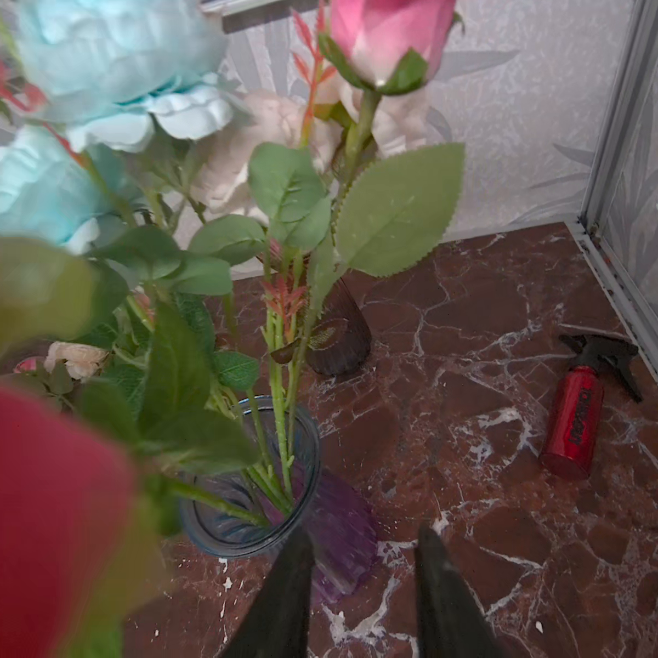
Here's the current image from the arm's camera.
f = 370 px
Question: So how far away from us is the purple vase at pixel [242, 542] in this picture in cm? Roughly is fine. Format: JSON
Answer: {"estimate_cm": 23}

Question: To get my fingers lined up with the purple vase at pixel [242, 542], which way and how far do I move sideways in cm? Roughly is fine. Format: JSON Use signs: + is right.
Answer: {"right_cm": -7}

